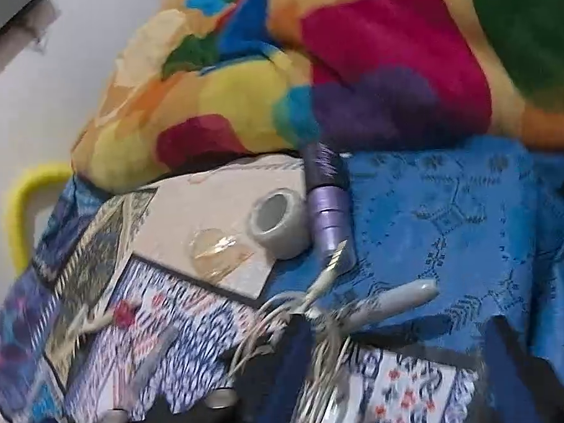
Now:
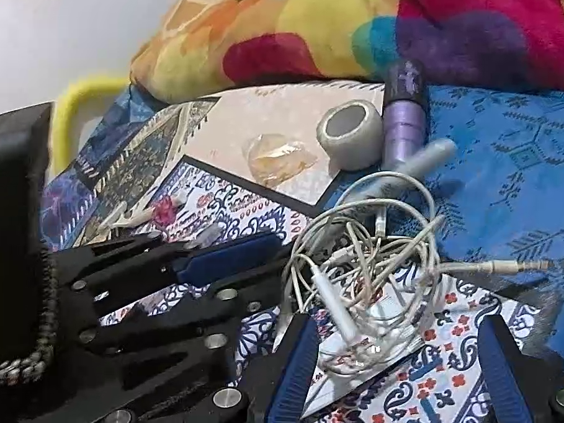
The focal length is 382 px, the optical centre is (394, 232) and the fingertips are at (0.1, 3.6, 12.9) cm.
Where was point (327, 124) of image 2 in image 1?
[256, 217]
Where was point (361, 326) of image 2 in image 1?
[316, 413]
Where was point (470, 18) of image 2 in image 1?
[379, 76]
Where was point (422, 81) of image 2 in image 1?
[339, 158]
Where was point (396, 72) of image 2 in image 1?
[312, 156]
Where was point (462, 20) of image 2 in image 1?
[373, 79]
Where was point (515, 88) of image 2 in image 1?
[433, 141]
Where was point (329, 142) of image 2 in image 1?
[260, 237]
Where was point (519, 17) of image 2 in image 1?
[427, 67]
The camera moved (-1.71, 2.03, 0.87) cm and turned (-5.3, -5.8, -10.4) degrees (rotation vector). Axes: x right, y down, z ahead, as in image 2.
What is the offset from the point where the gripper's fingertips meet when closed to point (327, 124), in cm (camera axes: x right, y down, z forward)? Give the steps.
Same point in image 1: (256, 217)
Lens distortion: small
Corrected for the turn = (256, 217) rotated by (5.3, 5.8, 10.4) degrees = (305, 162)
Parallax in y = 162 - 124 = 38 px
Pixels from centre = 162 - 232 = -70 px
Depth = (focal length × move down - pixels from centre × move ahead) / parallax = (382 × 2.03 - (-70) × 0.87) / 38 = (775.46 - (-60.9)) / 38 = 836.36 / 38 = 22.0 cm
Right of the camera ≈ -4.0 cm
Down from the camera ≈ -6.4 cm
From the fingertips = (right, down, depth) - fingertips = (-4.0, -6.4, 22.0) - (0.1, 3.6, 12.9) = (-4.1, -10.0, 9.1) cm
Between the fingers? no
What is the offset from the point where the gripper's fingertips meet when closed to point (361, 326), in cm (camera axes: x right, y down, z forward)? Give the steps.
Same point in image 1: (316, 413)
Lens distortion: too large to triangulate
Estimated depth ≈ 15.4 cm
Right of the camera = (x - centre x) × depth / focal length = (361 - 394) × 15.4 / 382 = -1.3 cm
Down from the camera = (y - centre y) × depth / focal length = (326 - 232) × 15.4 / 382 = 3.8 cm
From the fingertips = (right, down, depth) - fingertips = (-1.3, 3.8, 15.4) - (0.1, 3.6, 12.9) = (-1.4, 0.2, 2.5) cm
Between the fingers? no
